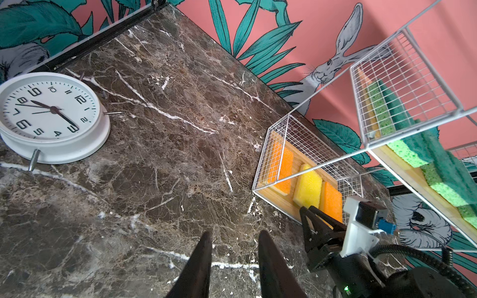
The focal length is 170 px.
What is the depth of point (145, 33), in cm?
40.5
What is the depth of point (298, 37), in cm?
49.3
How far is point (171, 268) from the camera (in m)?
0.259
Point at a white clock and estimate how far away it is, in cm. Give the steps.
Position in the image: (49, 113)
Edge pixels: (47, 72), (59, 163)
Size in pixels = √((59 - 47)² + (163 - 72)²) = 92 px
True size ≈ 11.8 cm
Distance from the camera = focal length · true size / size in pixels = 170 · 11.8 / 92 = 21.8 cm
